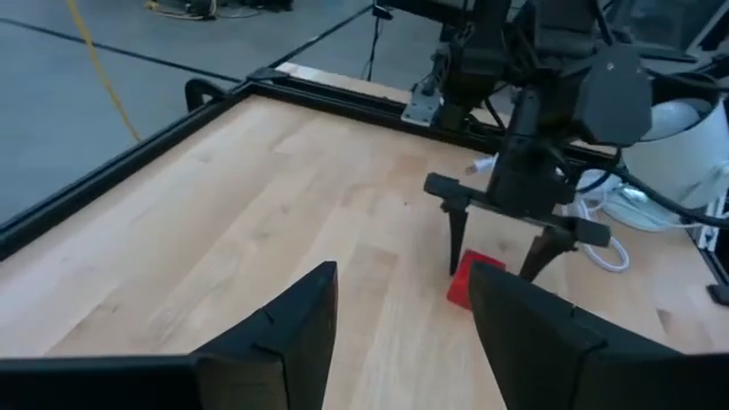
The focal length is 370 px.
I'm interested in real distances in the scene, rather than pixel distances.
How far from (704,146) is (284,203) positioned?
1.611 ft

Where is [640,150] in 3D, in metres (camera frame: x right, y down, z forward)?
(0.335, -0.071, 0.448)

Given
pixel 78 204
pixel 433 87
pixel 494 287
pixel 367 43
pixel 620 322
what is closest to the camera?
pixel 494 287

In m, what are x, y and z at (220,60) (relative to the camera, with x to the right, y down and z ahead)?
(-1.188, -1.197, 2.965)

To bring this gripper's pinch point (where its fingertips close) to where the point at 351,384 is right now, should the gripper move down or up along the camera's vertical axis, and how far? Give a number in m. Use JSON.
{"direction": "down", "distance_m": 0.122}

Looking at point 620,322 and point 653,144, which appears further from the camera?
point 653,144

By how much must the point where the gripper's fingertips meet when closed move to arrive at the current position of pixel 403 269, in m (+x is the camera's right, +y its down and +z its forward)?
(0.029, 0.045, 0.286)

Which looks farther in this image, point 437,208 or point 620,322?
point 437,208

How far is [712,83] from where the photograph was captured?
422 mm

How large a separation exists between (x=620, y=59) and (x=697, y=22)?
160.9cm

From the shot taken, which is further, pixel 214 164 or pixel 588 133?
pixel 214 164

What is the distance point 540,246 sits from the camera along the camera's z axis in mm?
353

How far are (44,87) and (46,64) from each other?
407 mm

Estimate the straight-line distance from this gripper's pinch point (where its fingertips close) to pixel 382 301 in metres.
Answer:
0.26

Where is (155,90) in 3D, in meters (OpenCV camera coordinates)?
(-1.440, -0.805, 2.488)

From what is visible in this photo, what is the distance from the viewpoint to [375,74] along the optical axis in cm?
312.7

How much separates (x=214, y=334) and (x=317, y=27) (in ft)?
13.81

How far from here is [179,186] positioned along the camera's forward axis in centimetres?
45.5

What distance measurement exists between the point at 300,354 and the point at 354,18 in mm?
4818

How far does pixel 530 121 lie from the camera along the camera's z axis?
1.096 ft

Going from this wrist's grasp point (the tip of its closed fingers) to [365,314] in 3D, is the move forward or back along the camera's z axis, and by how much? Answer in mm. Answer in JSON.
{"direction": "forward", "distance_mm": 238}

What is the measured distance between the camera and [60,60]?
2.63 m

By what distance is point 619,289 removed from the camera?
0.41 m

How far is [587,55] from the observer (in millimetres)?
327

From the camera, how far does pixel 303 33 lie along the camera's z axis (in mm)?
3766

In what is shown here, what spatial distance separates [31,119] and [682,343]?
9.299 feet

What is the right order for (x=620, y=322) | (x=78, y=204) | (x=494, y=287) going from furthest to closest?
(x=78, y=204), (x=620, y=322), (x=494, y=287)
